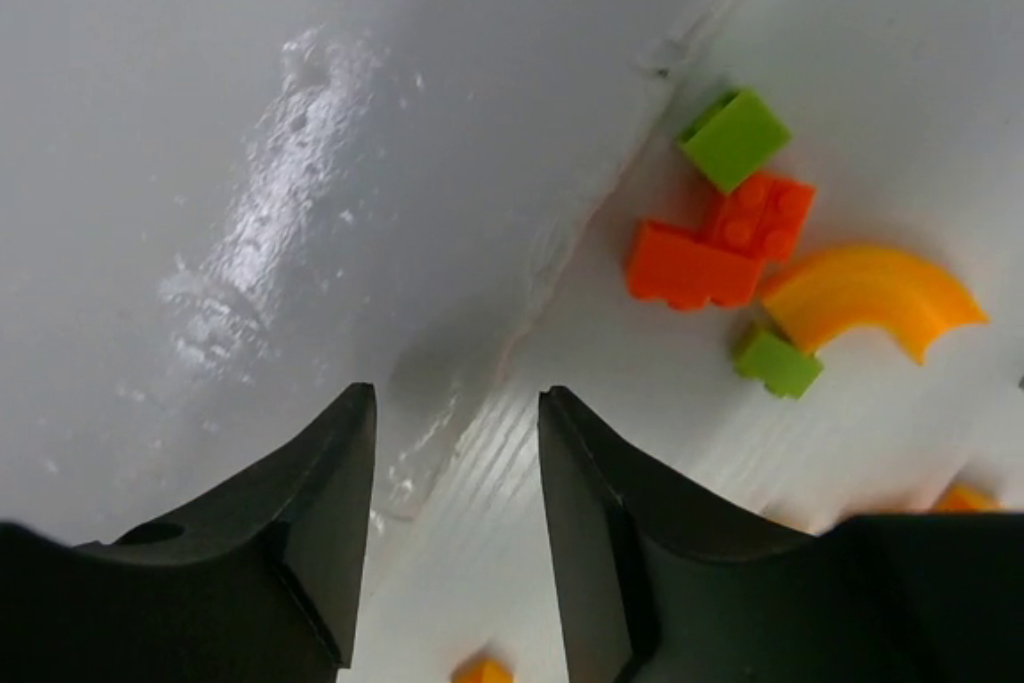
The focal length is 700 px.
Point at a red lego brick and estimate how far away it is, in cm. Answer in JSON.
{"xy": [752, 223], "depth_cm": 13.7}
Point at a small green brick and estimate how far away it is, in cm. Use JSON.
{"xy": [733, 139], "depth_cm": 13.1}
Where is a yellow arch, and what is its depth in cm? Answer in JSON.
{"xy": [856, 285], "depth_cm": 14.3}
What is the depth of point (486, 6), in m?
0.14
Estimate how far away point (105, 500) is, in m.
0.18
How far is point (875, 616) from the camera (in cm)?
3.4
